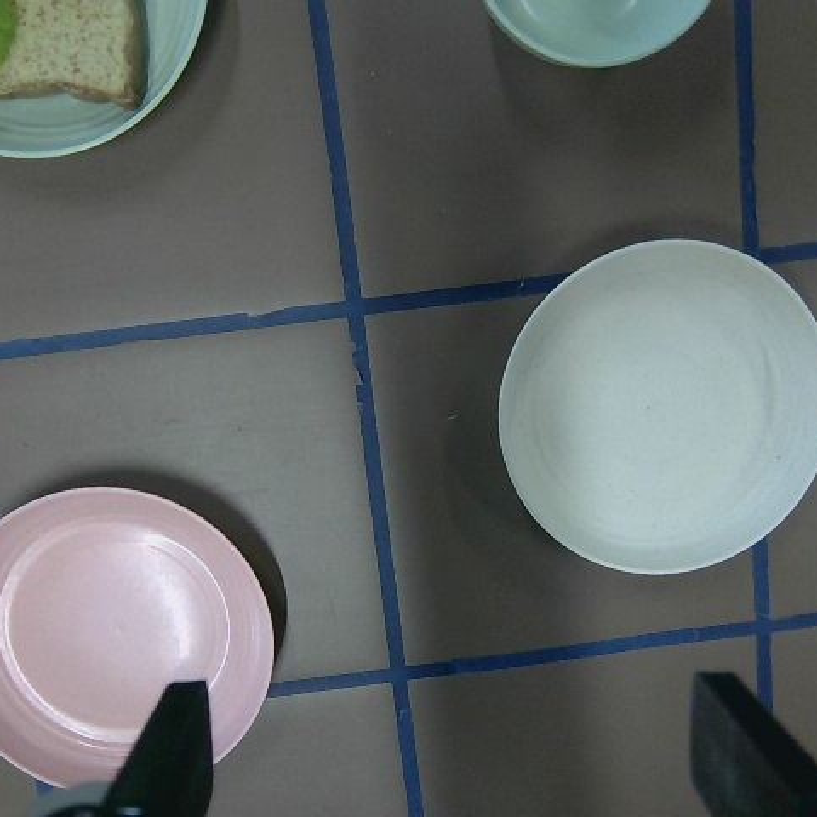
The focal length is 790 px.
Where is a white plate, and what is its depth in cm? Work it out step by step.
Position in the image: (669, 382)
Edge pixels: (545, 528), (787, 286)
Apparent size = √((787 − 545)² + (528 − 286)²) = 342 px
Physical size ≈ 19.9 cm
Depth = focal length × physical size / apparent size = 790 × 19.9 / 342 = 46.0 cm
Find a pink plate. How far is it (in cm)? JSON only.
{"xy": [97, 596], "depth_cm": 50.2}
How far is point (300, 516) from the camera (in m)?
0.50
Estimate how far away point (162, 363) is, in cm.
48.2
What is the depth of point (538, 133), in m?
0.47
